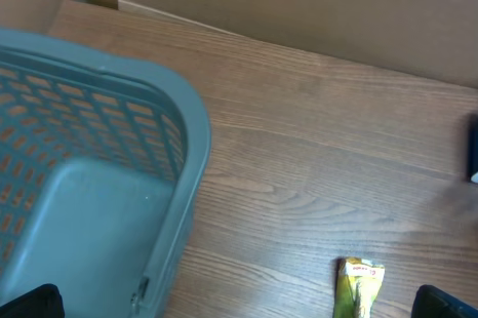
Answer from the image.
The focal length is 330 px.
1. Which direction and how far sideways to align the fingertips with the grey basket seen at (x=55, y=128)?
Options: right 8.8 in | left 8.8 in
left 8.8 in
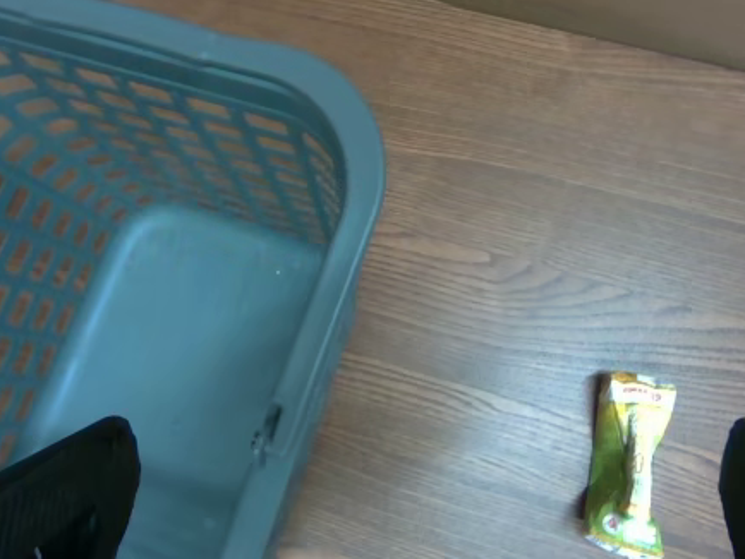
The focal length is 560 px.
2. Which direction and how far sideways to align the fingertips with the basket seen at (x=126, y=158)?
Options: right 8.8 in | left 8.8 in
left 8.8 in
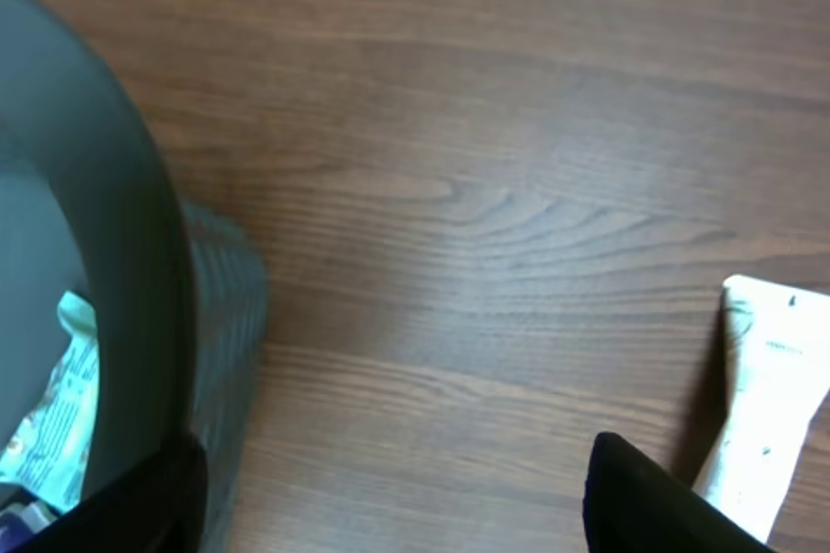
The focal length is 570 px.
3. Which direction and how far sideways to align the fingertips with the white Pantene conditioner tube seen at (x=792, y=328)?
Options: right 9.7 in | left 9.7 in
right 9.7 in
